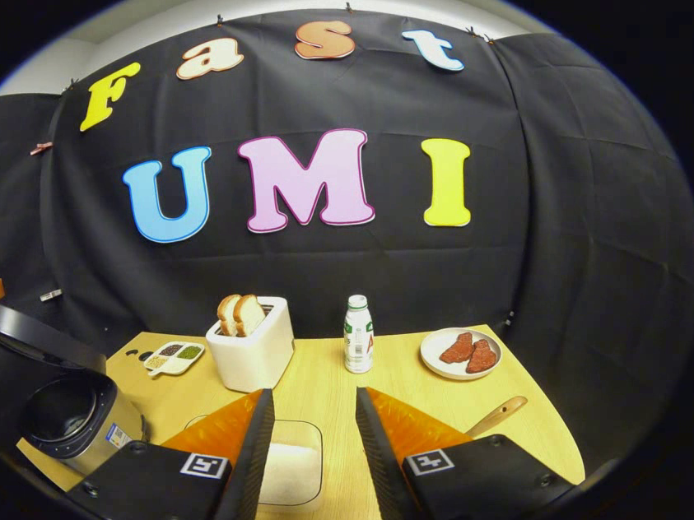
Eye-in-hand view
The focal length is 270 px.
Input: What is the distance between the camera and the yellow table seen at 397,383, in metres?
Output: 0.518 metres
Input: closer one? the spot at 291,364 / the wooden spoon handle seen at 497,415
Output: the wooden spoon handle seen at 497,415
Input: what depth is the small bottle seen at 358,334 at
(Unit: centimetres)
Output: 54.1 centimetres
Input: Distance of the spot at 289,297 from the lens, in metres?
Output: 0.793 metres
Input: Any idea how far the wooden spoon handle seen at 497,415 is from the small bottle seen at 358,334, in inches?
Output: 14.4 inches
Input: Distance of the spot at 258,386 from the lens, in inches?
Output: 18.8 inches
